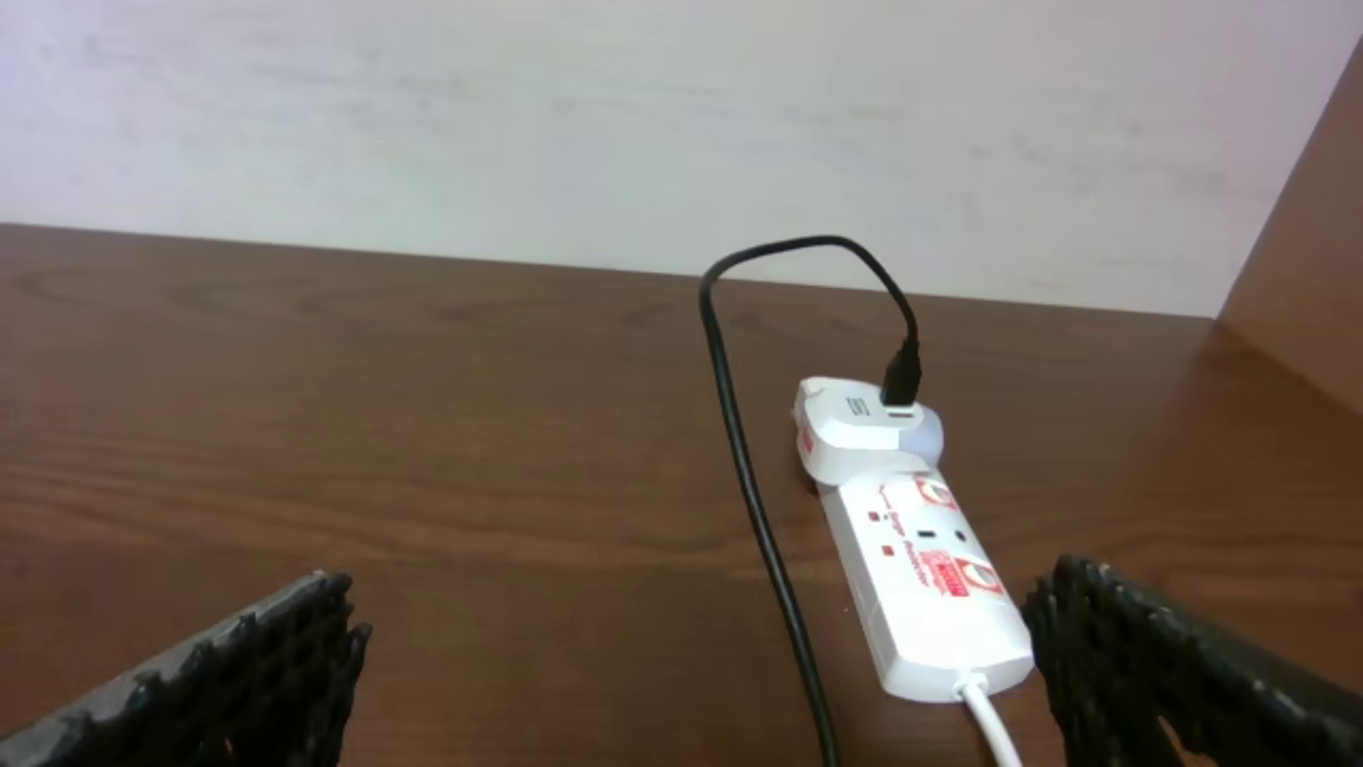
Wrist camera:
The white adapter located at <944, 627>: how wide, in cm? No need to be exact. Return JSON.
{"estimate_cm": 6}
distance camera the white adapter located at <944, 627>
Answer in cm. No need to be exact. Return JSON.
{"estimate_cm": 27}
